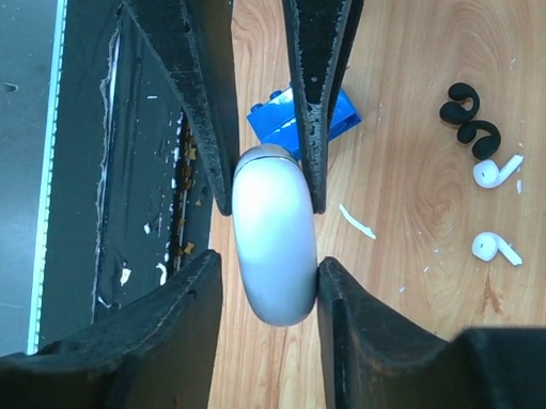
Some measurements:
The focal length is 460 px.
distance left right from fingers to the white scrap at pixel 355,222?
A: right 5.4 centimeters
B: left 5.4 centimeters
A
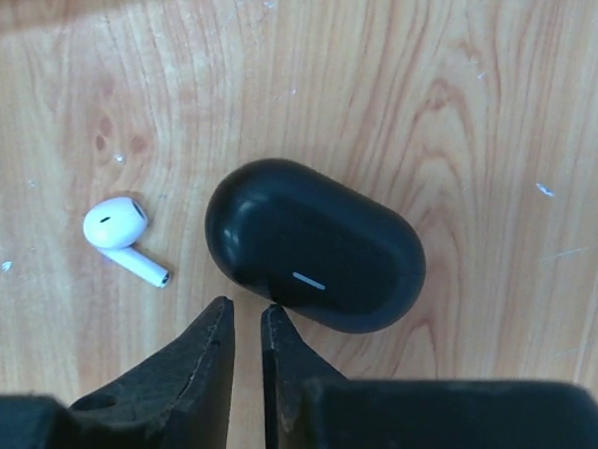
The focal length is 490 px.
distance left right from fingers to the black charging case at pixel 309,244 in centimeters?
right 1.7 centimeters
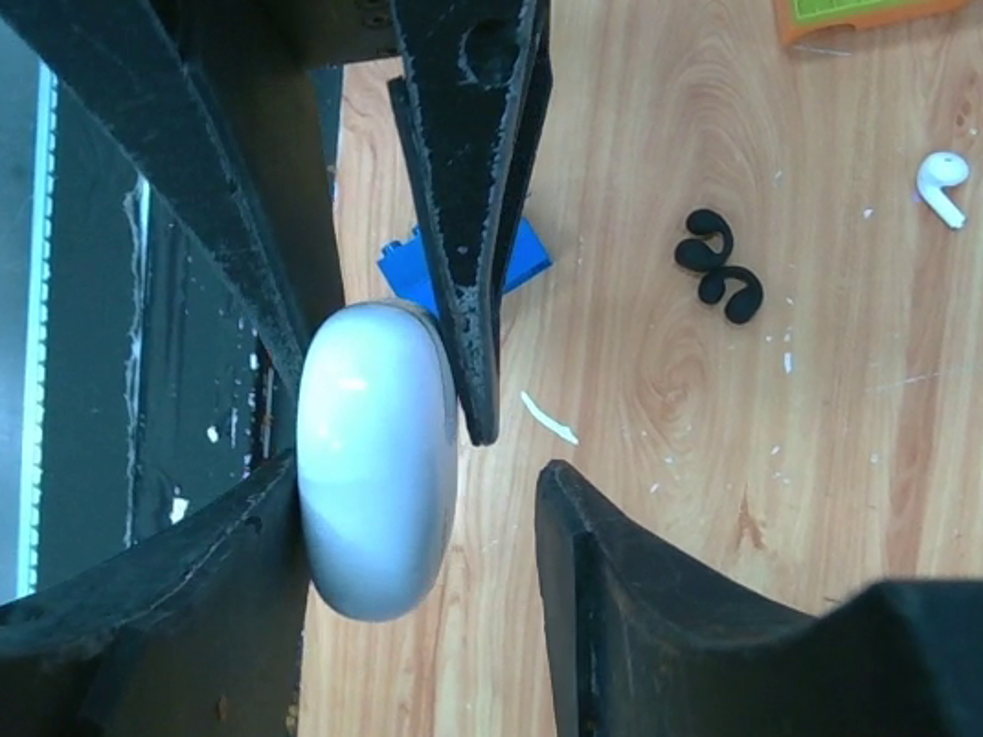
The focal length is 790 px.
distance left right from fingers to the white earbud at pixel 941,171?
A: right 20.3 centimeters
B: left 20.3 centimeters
A
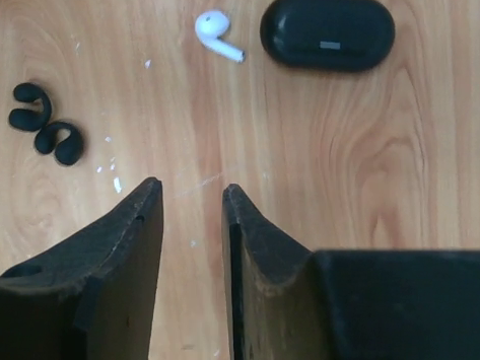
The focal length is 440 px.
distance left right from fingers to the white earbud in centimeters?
right 0.7 centimeters
